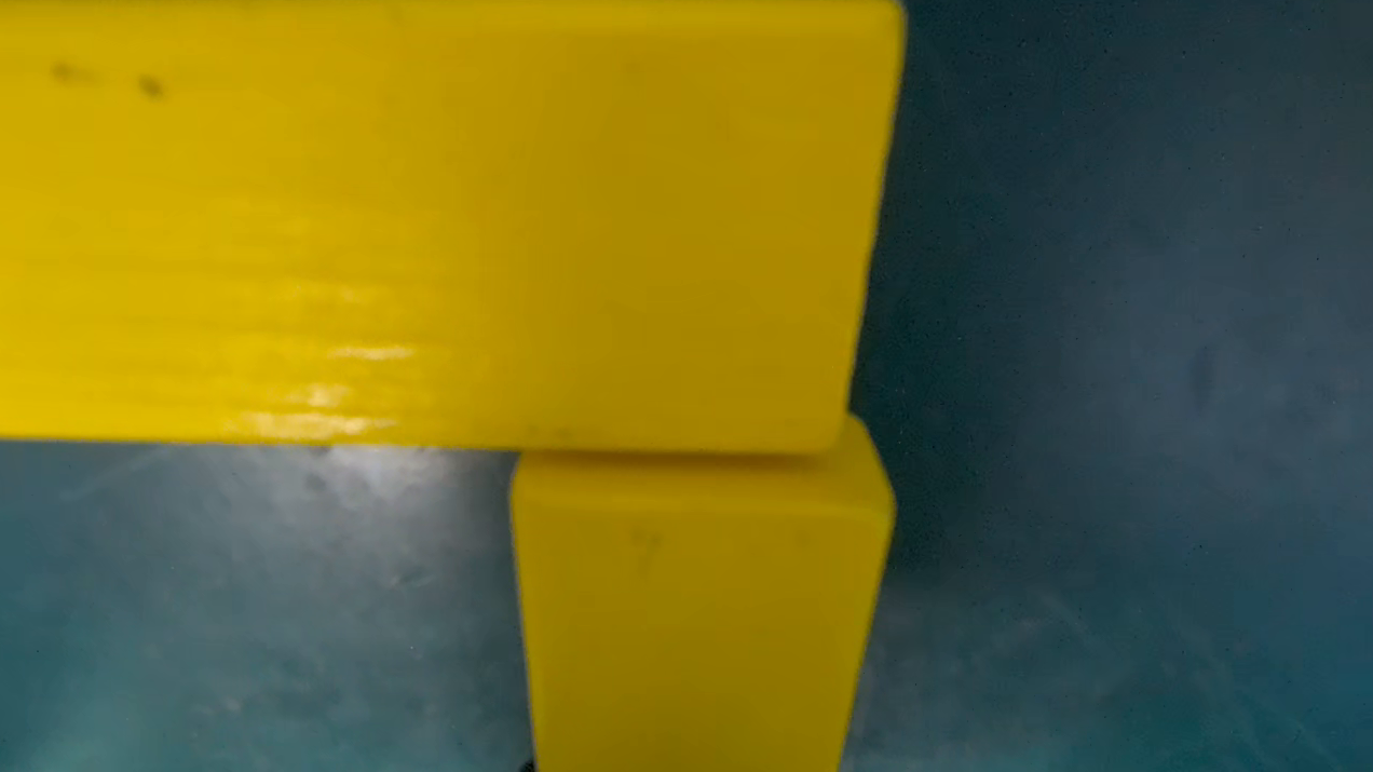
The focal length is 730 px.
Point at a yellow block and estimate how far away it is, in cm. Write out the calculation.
Location: (694, 671)
Opposite edges: (538, 765), (846, 734)
Size in pixels = √((846 - 538)² + (765 - 734)²) = 310 px
Physical size ≈ 3.0 cm
Depth = focal length · physical size / size in pixels = 730 · 3.0 / 310 = 7.1 cm
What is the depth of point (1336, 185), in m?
0.060
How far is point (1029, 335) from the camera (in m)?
0.067
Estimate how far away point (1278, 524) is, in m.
0.077
